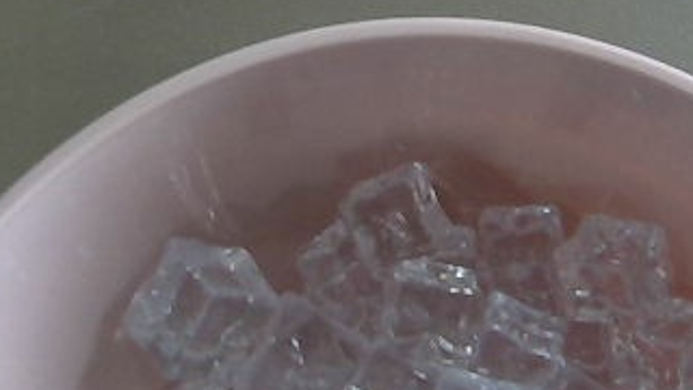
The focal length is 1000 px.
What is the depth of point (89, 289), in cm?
20.5
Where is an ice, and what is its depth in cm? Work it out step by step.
Position in the image: (202, 306)
Edge pixels: (163, 370), (240, 249)
Span in the image = sqrt((240 - 163)**2 + (370 - 249)**2) = 143 px
Actual span ~ 3.1 cm
Depth = focal length * actual span / span in the image = 1000 * 3.1 / 143 = 21.7 cm
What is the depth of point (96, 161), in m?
0.176
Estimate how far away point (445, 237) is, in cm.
22.9
